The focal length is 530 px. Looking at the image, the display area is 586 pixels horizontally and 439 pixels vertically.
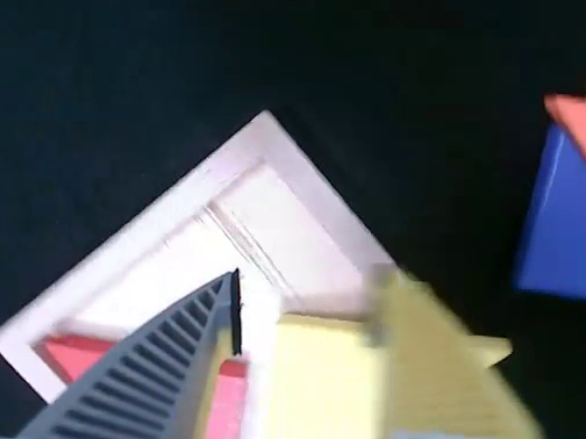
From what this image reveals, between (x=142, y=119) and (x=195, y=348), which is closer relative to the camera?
(x=195, y=348)

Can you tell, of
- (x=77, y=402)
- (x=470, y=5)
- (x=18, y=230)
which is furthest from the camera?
(x=18, y=230)

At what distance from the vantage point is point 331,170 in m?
0.16

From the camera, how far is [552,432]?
0.18m

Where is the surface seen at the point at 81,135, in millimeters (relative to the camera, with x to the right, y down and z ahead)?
(-65, -26, 159)

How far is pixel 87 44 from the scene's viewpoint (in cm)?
15.3

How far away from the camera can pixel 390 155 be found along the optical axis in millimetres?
157

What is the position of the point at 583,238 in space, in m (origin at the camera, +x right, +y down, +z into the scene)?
(0.081, 0.005, 0.152)

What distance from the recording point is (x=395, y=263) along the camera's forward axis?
16.3cm

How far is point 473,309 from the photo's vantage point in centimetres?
16.7

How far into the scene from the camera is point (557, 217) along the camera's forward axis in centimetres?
15.1

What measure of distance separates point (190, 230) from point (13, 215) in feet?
0.19

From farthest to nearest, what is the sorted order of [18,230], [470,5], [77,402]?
[18,230] → [470,5] → [77,402]

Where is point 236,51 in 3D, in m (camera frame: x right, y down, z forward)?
(-0.016, -0.049, 0.151)

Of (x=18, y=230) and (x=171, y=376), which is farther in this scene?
(x=18, y=230)

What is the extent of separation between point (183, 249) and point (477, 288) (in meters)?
0.09

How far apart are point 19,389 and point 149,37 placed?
0.419ft

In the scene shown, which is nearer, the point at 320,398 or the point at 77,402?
the point at 77,402

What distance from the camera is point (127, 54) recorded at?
0.15 m

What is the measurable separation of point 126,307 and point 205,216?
41mm

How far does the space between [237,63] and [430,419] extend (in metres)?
0.11

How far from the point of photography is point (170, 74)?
0.15 metres

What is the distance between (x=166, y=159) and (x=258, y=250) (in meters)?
0.04
